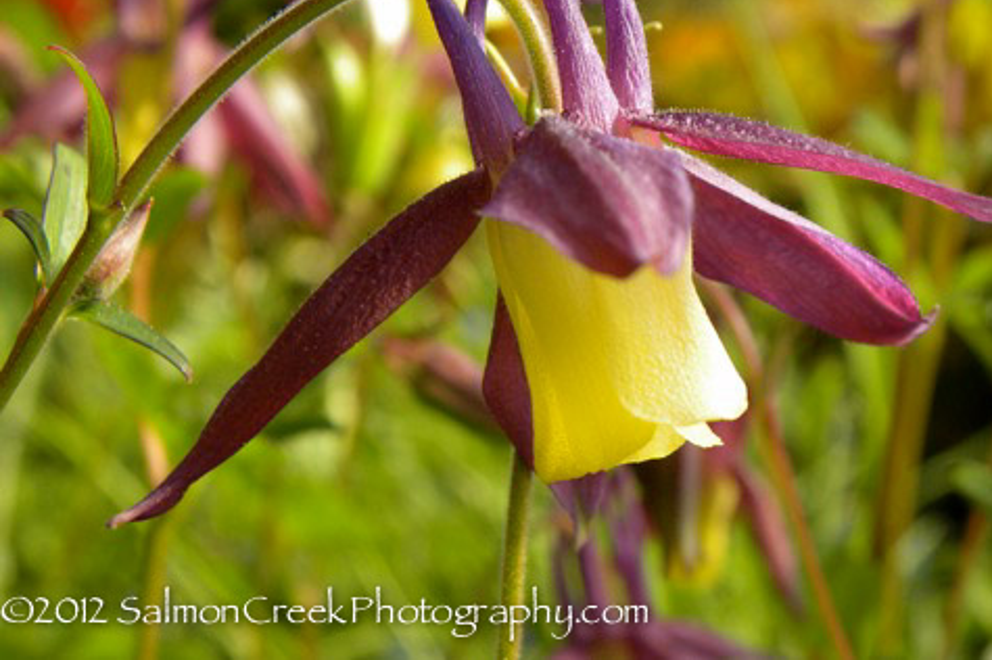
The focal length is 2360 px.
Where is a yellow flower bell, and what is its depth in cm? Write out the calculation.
Pixel: (610, 358)
Edge pixels: (487, 241), (709, 445)
Size in pixels = √((709 - 487)² + (445 - 241)²) = 301 px
Real size ≈ 1.4 cm
Distance = focal length × real size / size in pixels = 2360 × 1.4 / 301 = 11.0 cm
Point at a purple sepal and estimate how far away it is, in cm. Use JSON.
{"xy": [828, 161], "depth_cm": 11.5}
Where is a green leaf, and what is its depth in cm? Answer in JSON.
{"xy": [97, 136], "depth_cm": 11.6}
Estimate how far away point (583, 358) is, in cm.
11.2
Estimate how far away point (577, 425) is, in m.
0.113
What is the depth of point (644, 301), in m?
0.112
